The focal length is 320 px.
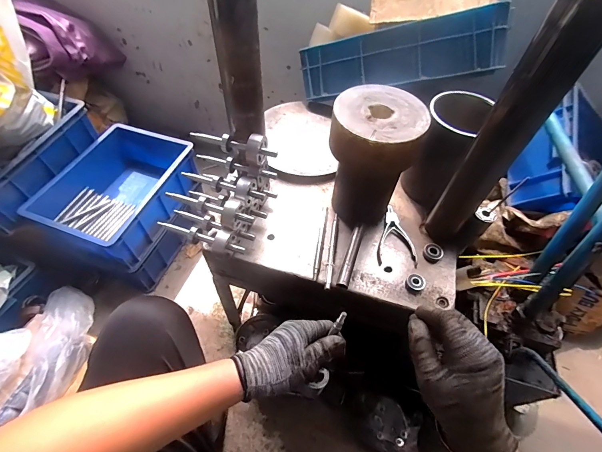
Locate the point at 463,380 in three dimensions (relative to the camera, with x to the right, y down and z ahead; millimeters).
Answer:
(160, 151, 314)

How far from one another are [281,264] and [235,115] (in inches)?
10.50

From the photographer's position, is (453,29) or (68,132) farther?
(68,132)

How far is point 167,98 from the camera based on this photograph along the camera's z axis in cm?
132.7

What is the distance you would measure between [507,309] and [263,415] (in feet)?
2.052

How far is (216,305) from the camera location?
0.978 meters

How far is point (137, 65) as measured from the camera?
47.79 inches

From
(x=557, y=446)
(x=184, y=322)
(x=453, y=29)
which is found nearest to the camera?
(x=184, y=322)

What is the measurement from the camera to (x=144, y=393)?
34.8cm

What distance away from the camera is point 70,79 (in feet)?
3.433

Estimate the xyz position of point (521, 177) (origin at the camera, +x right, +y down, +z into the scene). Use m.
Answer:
(0.523, -0.114, 0.758)

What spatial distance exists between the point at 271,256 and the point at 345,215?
0.544 ft

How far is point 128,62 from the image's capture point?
1205mm

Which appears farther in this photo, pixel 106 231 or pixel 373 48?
pixel 106 231

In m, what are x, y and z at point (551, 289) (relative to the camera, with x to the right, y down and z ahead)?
(0.424, 0.106, 0.540)

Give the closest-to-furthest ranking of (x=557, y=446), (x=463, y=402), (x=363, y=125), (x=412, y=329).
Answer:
(x=463, y=402)
(x=412, y=329)
(x=363, y=125)
(x=557, y=446)

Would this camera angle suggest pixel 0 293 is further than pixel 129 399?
Yes

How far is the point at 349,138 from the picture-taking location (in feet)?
1.538

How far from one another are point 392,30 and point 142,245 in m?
0.816

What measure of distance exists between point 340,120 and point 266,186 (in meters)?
0.224

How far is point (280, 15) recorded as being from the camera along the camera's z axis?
964 mm

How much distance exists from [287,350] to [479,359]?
0.680ft

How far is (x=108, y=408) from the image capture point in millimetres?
330
